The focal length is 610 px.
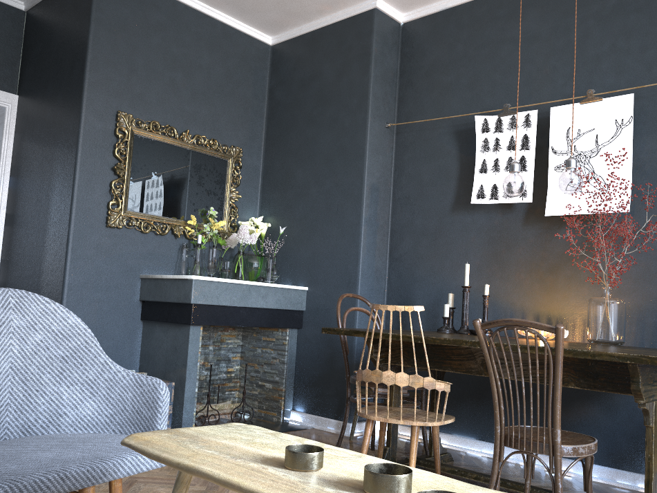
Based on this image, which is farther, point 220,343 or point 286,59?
point 286,59

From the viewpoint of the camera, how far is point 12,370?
168cm

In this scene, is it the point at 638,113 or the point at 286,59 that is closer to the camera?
the point at 638,113

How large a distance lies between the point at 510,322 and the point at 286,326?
2.45 m

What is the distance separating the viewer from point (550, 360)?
6.62 feet

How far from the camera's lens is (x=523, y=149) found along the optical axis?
12.0 ft

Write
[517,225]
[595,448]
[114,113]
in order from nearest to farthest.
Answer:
[595,448] < [517,225] < [114,113]

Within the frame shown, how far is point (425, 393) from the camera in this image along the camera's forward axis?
338 cm

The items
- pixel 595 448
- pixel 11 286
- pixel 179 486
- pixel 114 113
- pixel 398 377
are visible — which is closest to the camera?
pixel 179 486

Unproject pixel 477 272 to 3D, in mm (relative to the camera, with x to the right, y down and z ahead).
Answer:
(942, 162, 3872)

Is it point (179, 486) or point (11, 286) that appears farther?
point (11, 286)

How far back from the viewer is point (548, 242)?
141 inches

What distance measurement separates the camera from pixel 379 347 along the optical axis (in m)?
2.58

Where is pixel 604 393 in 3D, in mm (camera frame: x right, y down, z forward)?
(1483, 792, 3262)

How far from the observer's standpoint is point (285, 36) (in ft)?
16.2

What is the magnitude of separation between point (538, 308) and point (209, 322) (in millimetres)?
2000

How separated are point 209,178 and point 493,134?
206cm

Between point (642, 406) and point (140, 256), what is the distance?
124 inches

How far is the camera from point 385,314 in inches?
170

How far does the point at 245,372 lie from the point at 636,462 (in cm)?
247

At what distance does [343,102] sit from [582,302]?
7.05 ft

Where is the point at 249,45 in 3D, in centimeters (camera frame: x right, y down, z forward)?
(-63, -159, 491)

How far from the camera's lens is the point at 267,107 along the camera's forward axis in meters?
5.03
